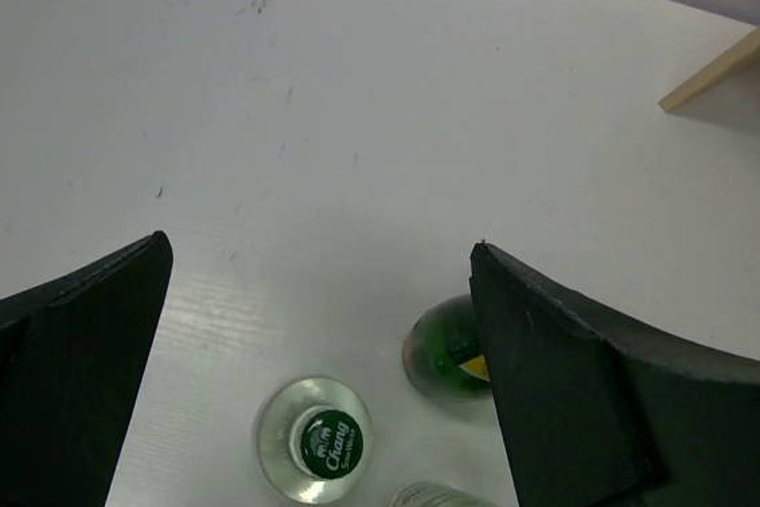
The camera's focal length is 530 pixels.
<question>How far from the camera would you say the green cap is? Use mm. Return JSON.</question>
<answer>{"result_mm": 218}</answer>
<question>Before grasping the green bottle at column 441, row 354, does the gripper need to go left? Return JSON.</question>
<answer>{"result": false}</answer>
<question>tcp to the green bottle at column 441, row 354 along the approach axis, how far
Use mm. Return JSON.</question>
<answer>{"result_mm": 47}</answer>
